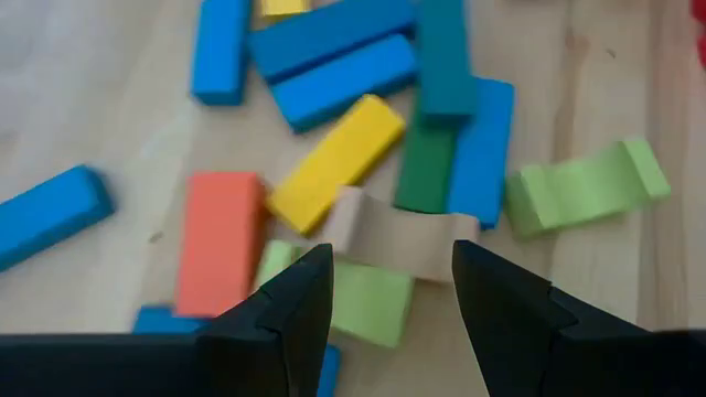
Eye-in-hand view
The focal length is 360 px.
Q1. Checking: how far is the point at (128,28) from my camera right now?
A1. Around 20.6 centimetres.

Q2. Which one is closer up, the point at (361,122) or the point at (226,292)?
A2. The point at (226,292).

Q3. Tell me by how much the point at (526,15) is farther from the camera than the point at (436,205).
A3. Around 4.2 centimetres.

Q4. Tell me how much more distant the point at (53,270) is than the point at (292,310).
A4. Around 10.6 centimetres.

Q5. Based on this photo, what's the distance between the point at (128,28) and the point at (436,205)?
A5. Around 20.2 centimetres.

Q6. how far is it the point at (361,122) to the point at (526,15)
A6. Around 12.6 centimetres.

